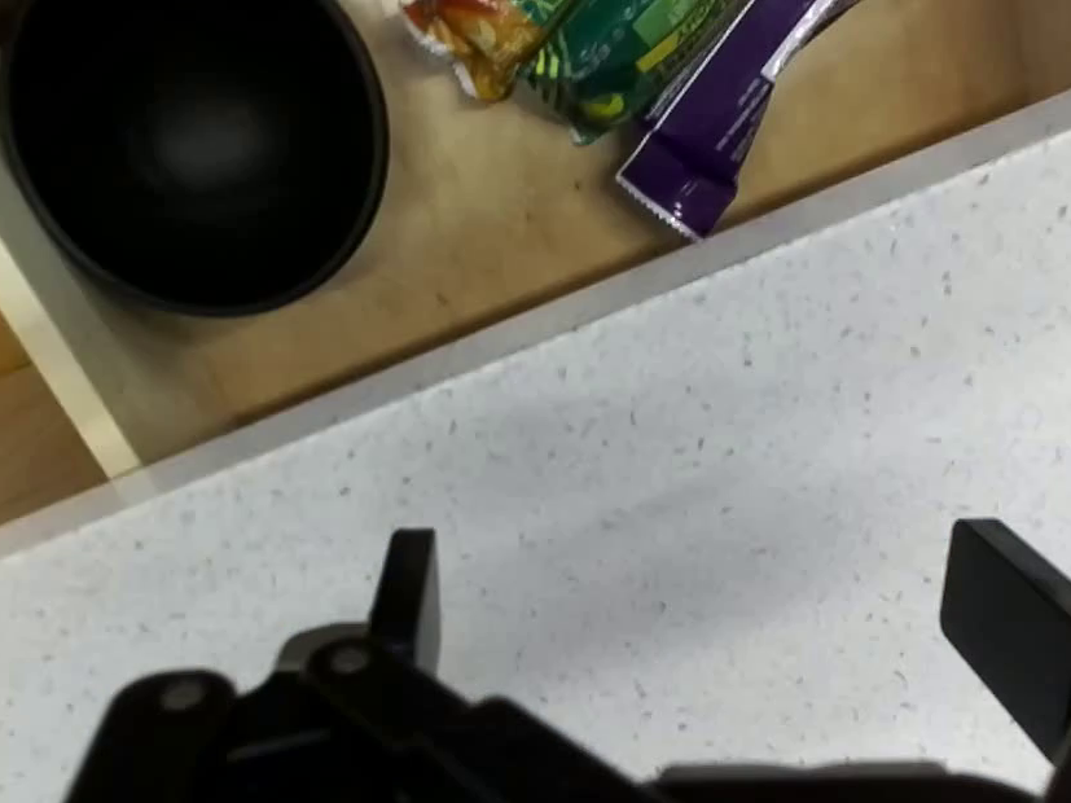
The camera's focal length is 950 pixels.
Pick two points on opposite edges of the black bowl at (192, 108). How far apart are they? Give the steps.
Real span ~ 12.0 cm
Edges: (9, 158), (386, 158)
Span in the image = 386 - 9 = 377 px
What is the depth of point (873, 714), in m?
0.283
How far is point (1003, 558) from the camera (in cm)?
14.0
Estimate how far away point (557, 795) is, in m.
0.083
